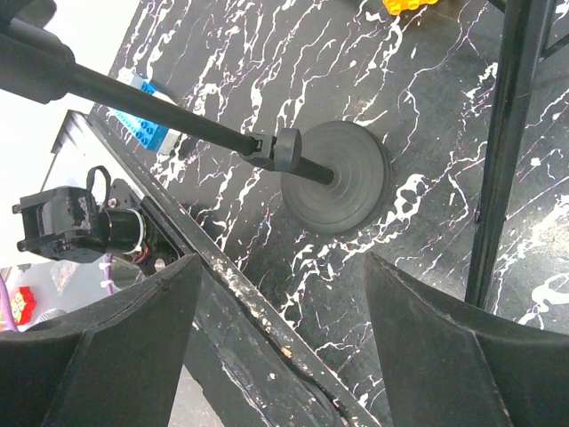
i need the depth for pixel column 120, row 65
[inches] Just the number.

22.6

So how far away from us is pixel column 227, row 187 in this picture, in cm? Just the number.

43.2

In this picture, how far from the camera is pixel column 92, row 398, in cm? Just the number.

6.8

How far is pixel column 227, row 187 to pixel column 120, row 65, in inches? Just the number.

12.9

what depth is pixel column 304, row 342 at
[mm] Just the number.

361

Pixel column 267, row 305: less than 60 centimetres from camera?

yep

